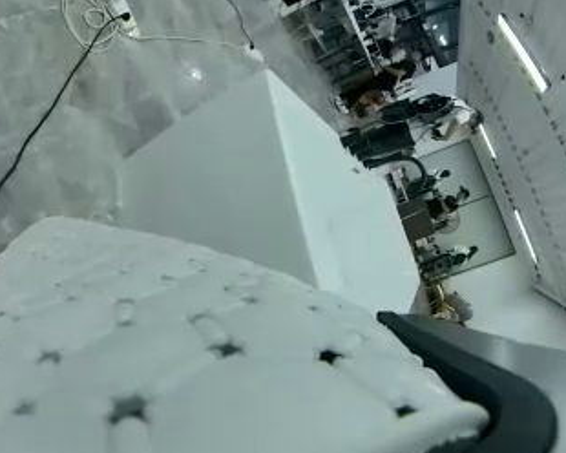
Q: Give me the range from the camera to the surface at column 512, row 221. Use a full sentence.
A: The z-distance from the camera to the surface at column 512, row 221 is 4491 mm.
Q: What depth would a depth sensor at the camera report for the surface at column 482, row 174? Use a full sentence.
A: Measured from the camera, the surface at column 482, row 174 is 4804 mm away.
Q: in the picture how much farther away the surface at column 145, row 108 is than the surface at column 187, row 141
Use a full sentence.
A: The surface at column 145, row 108 is farther from the camera than the surface at column 187, row 141 by 296 mm.
Q: Which is more close to camera, the surface at column 187, row 150 or the surface at column 347, row 8? Use a full sentence.
A: Of the surface at column 187, row 150 and the surface at column 347, row 8, the one in front from the camera's view is the surface at column 187, row 150.
